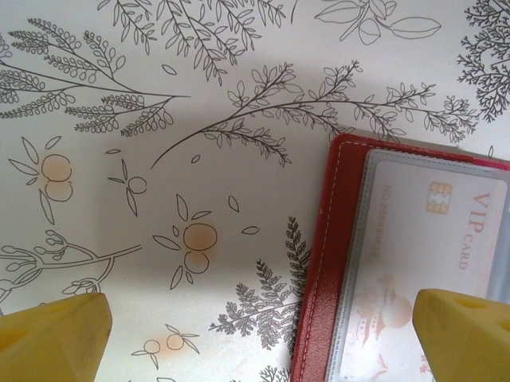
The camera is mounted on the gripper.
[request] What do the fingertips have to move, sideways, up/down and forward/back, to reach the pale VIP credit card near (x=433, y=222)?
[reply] 6.5 cm right, then 1.0 cm up, then 3.2 cm forward.
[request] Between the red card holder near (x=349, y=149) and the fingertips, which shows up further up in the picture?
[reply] The red card holder near (x=349, y=149).
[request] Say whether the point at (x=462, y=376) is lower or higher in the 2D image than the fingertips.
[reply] Lower.
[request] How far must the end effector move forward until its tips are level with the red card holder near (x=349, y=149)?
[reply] 4.2 cm.
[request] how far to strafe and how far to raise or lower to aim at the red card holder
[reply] 3.2 cm right, then 3.6 cm up.
